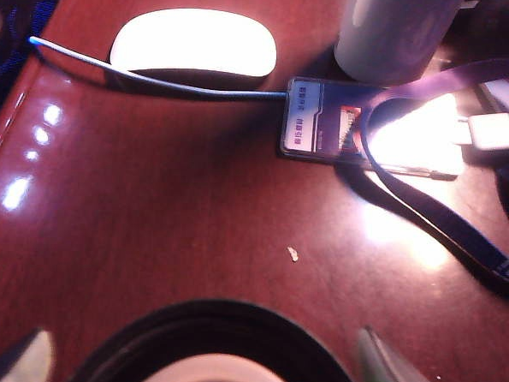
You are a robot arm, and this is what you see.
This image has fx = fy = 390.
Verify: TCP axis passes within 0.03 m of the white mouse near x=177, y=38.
nope

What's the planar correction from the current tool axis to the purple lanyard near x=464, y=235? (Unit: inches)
4.8 in to the right / 1.8 in down

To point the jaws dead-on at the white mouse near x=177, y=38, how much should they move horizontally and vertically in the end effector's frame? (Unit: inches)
1.5 in to the left / 1.0 in up

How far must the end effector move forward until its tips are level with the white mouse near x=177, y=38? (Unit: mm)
217 mm

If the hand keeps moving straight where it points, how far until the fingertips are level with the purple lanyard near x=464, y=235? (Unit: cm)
9.6 cm

